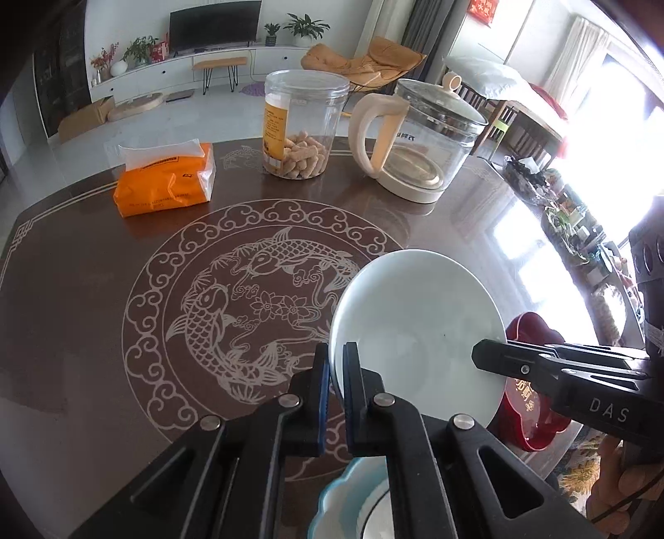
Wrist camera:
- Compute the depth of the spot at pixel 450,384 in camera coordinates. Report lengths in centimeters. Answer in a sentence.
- The spot at pixel 450,384 is at a depth of 13.7 centimeters.
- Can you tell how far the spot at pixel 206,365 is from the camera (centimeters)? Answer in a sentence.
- Measured from the camera, the spot at pixel 206,365 is 20.6 centimeters away.
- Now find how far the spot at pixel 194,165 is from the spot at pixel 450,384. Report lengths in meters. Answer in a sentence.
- In the real scene, the spot at pixel 450,384 and the spot at pixel 194,165 are separated by 0.349 meters, point to point.
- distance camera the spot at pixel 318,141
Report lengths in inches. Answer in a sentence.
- The spot at pixel 318,141 sits 12.3 inches from the camera.
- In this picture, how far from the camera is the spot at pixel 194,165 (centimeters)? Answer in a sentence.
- In this image, the depth of the spot at pixel 194,165 is roughly 26.1 centimeters.
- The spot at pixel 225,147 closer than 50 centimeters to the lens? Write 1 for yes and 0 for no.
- 1
